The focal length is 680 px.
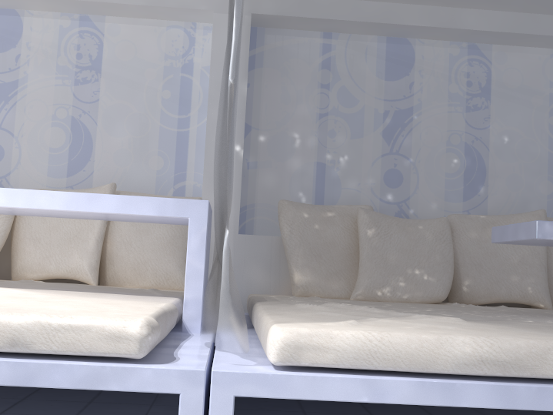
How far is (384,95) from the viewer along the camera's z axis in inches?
152

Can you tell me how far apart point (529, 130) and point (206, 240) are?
2.38 meters

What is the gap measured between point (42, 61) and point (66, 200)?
69.2 inches

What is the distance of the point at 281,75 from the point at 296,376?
102 inches

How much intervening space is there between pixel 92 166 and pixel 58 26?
2.65 feet

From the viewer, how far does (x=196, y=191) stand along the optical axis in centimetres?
375

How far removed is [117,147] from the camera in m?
3.74

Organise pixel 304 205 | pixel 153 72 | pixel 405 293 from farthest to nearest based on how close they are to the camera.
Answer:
pixel 153 72 → pixel 304 205 → pixel 405 293

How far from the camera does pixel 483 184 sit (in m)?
3.86

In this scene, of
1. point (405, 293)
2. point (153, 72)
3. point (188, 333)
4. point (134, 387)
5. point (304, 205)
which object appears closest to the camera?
point (134, 387)

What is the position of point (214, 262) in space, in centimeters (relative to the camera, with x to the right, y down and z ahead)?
(-17, 15, 189)

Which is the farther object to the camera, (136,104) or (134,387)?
(136,104)

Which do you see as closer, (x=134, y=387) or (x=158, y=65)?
(x=134, y=387)

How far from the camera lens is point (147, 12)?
3724mm

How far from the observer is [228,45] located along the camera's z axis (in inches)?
63.9

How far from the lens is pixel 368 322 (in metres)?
1.76

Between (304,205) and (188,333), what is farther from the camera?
(304,205)

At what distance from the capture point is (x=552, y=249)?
351 cm

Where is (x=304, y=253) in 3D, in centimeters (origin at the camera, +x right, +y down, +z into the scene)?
(14, 23, 343)

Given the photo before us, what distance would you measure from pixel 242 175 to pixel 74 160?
92 centimetres

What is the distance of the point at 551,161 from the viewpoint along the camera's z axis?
3.90 m

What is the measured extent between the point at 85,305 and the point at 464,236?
2287 mm

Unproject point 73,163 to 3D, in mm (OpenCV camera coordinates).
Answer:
(-1111, -240, 3719)
